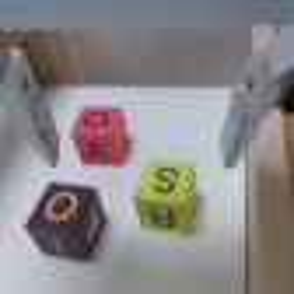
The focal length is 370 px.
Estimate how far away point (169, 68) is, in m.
0.380
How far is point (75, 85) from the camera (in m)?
0.397
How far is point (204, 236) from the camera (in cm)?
24.5
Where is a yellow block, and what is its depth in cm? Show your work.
Position in the image: (162, 194)
Edge pixels: (161, 226), (171, 163)
Apparent size = sqrt((171 - 161)^2 + (226 - 163)^2) = 64 px
Actual size ≈ 4.1 cm
Depth = focal length * actual size / apparent size = 370 * 4.1 / 64 = 23.7 cm
